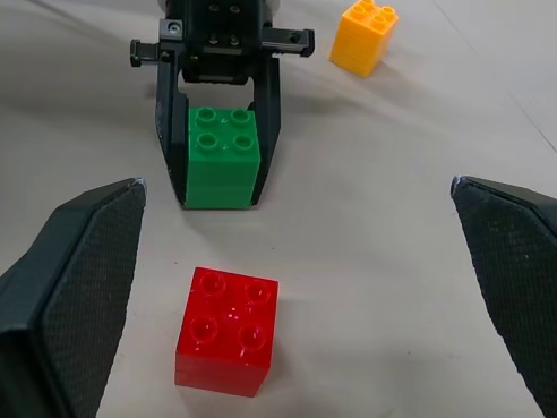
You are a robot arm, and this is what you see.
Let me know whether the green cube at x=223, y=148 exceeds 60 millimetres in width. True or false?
false
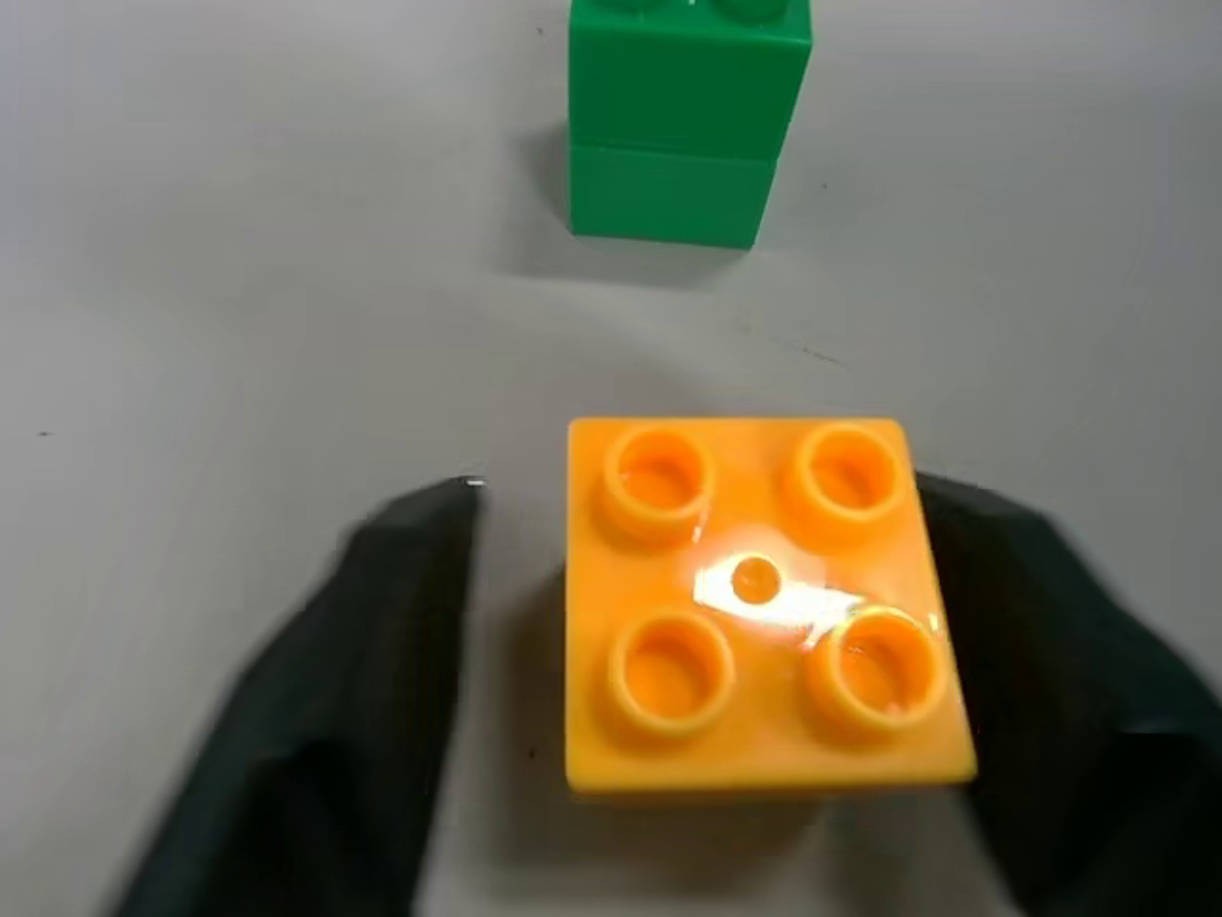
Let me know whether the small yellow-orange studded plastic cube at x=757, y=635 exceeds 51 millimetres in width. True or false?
false
